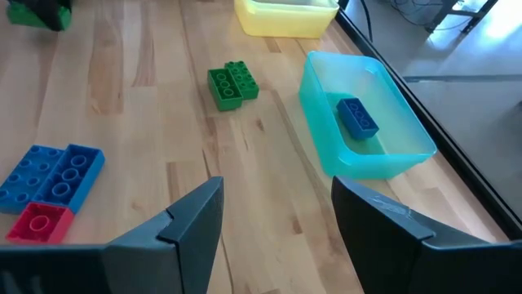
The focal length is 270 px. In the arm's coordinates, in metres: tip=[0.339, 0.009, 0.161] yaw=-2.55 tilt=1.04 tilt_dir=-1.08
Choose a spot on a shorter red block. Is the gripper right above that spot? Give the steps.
Shorter red block: pixel (42, 224)
Where the gripper would land: (238, 282)
Error right in the picture ≈ -0.171 m
Error up in the picture ≈ 0.032 m
Picture right, in the arm's axes = (cos(yaw), sin(yaw)) = (cos(-2.55), sin(-2.55)) = (-0.830, -0.558)
Picture up, in the arm's axes = (-sin(yaw), cos(yaw)) = (0.558, -0.830)
Move = error right * picture right + error up * picture up = -0.171 * (-0.830, -0.558) + 0.032 * (0.558, -0.830) = (0.160, 0.069) m
Goal = tip + move = (0.339, 0.009) + (0.160, 0.069) = (0.499, 0.078) m
Distance to move = sqrt(0.160^2 + 0.069^2) = 0.174 m
Lined up (within 0.02 m)? 0.174 >= 0.02, so no
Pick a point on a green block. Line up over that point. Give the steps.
Green block: pixel (225, 92)
Where the gripper would land: (238, 282)
Error right in the picture ≈ -0.033 m
Error up in the picture ≈ 0.228 m
Picture right, in the arm's axes = (cos(yaw), sin(yaw)) = (cos(-2.55), sin(-2.55)) = (-0.830, -0.558)
Picture up, in the arm's axes = (-sin(yaw), cos(yaw)) = (0.558, -0.830)
Move = error right * picture right + error up * picture up = -0.033 * (-0.830, -0.558) + 0.228 * (0.558, -0.830) = (0.155, -0.171) m
Goal = tip + move = (0.339, 0.009) + (0.155, -0.171) = (0.494, -0.162) m
Distance to move = sqrt(0.155^2 + (-0.171)^2) = 0.231 m
Lined up to begin with (within 0.02 m)? 0.231 >= 0.02, so no
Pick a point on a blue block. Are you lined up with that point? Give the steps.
Blue block: pixel (360, 123)
Where the gripper would land: (238, 282)
Error right in the picture ≈ 0.159 m
Error up in the picture ≈ 0.206 m
Picture right, in the arm's axes = (cos(yaw), sin(yaw)) = (cos(-2.55), sin(-2.55)) = (-0.830, -0.558)
Picture up, in the arm's axes = (-sin(yaw), cos(yaw)) = (0.558, -0.830)
Move = error right * picture right + error up * picture up = 0.159 * (-0.830, -0.558) + 0.206 * (0.558, -0.830) = (-0.017, -0.260) m
Goal = tip + move = (0.339, 0.009) + (-0.017, -0.260) = (0.322, -0.251) m
Distance to move = sqrt((-0.017)^2 + (-0.260)^2) = 0.261 m
Lined up (within 0.02 m)? 0.261 >= 0.02, so no
